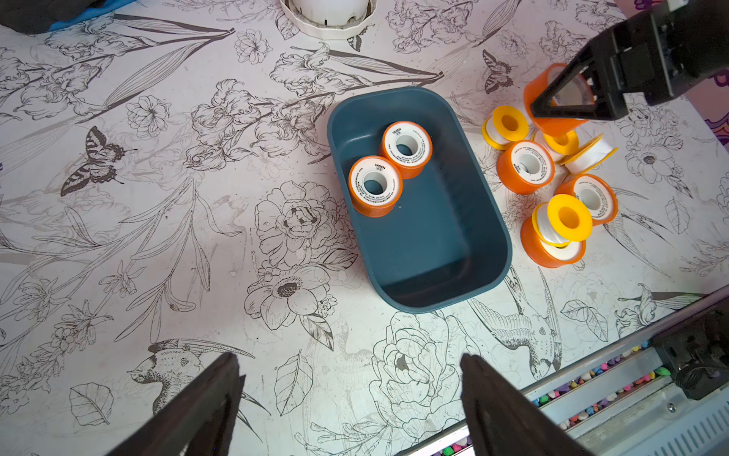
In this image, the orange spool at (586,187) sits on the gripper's right.
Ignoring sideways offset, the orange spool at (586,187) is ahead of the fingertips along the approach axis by 28.4 cm.
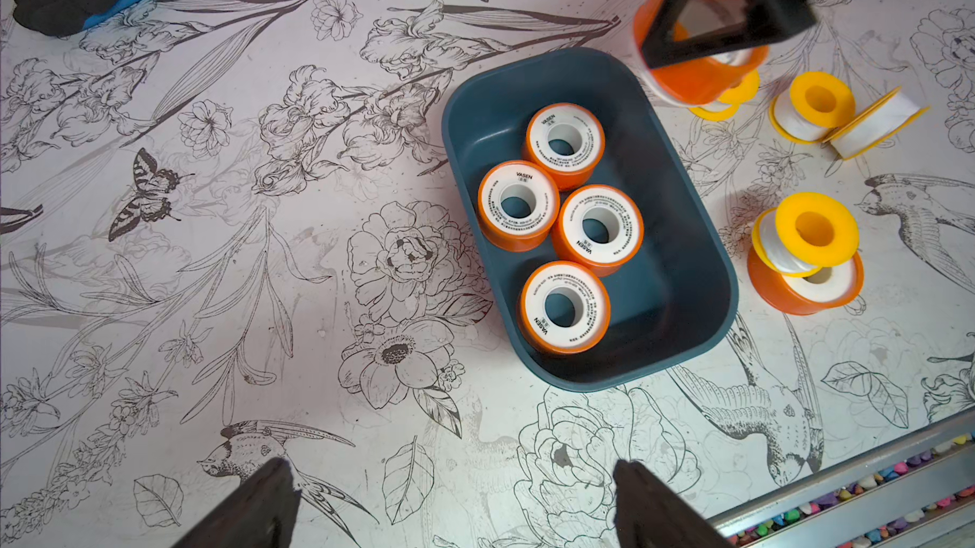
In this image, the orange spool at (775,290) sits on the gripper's right.
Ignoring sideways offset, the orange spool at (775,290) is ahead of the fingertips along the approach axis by 19.9 cm.
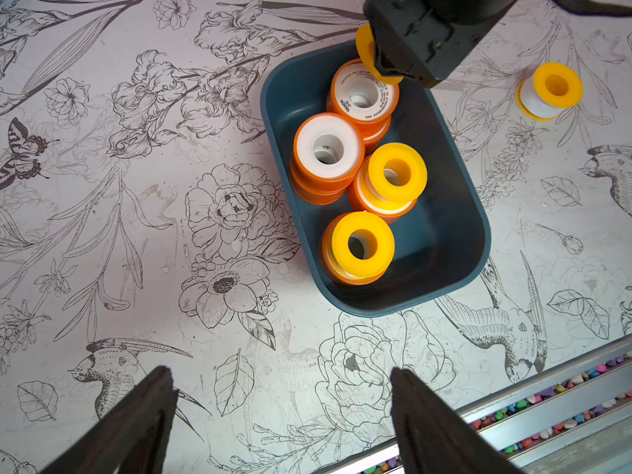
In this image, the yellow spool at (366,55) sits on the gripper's right.
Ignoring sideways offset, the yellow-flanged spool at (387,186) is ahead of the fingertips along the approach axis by 18.8 cm.
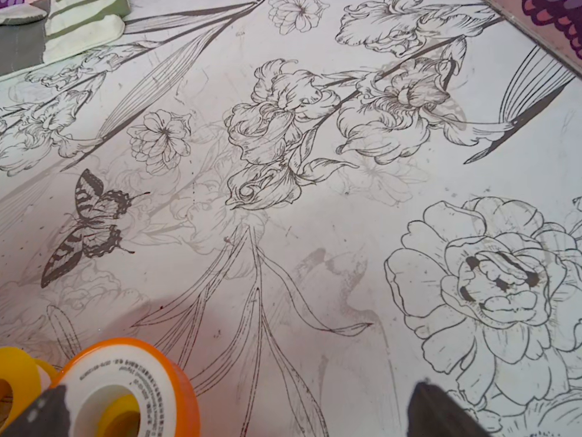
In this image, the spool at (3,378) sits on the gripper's left.
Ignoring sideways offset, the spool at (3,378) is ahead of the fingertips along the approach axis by 8.7 cm.
